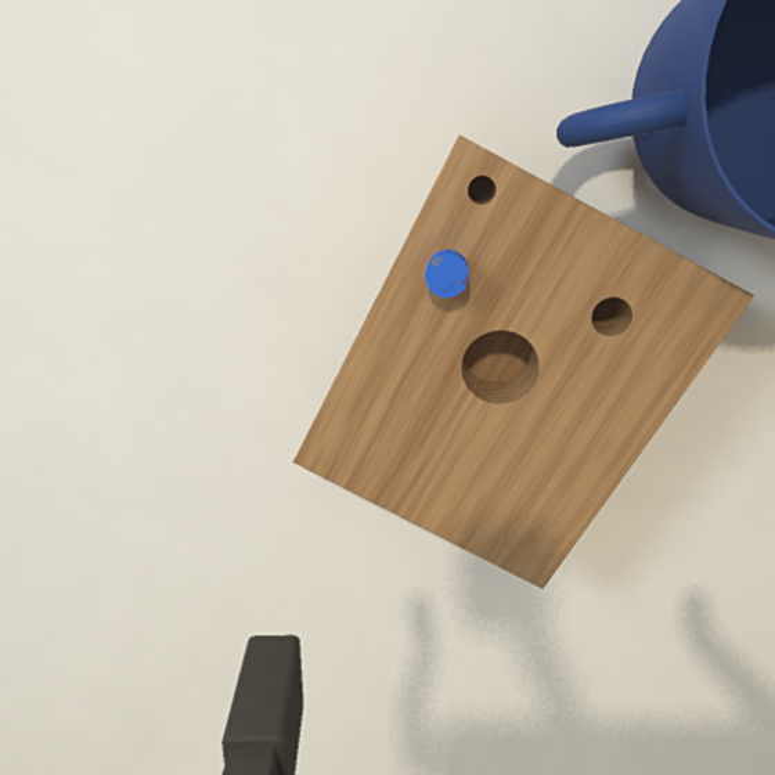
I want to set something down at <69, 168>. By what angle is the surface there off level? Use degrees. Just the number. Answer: 0
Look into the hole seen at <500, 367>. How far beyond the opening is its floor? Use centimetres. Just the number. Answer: 3
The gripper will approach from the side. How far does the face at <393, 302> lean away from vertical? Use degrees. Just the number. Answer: 90
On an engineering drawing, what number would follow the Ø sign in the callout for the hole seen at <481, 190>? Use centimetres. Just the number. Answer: 1
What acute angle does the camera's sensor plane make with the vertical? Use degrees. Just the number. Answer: 71
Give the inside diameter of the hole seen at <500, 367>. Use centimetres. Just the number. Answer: 3
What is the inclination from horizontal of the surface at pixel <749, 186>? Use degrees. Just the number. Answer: 0
